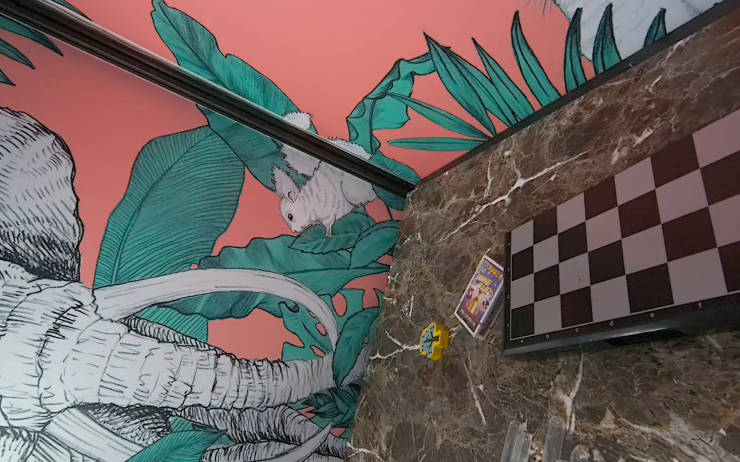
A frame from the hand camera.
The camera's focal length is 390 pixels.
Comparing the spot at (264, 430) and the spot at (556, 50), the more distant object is the spot at (264, 430).
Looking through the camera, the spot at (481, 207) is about sixty centimetres away.
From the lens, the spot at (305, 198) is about eighty-three centimetres away.
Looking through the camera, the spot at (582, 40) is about forty-seven centimetres away.
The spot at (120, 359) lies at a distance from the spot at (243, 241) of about twenty-eight centimetres.
